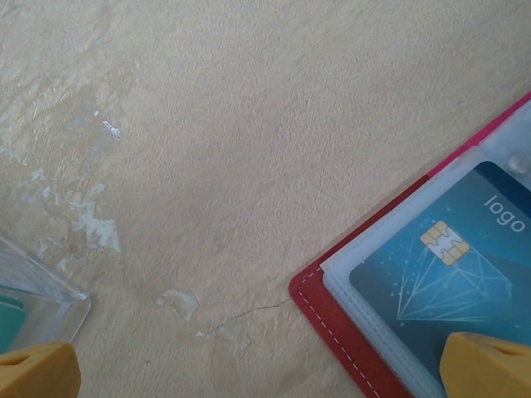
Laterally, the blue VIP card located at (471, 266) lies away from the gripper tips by 2 in right.
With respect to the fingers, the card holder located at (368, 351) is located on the right.
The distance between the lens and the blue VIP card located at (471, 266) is 4 in.
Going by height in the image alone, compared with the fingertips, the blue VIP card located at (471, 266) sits higher.
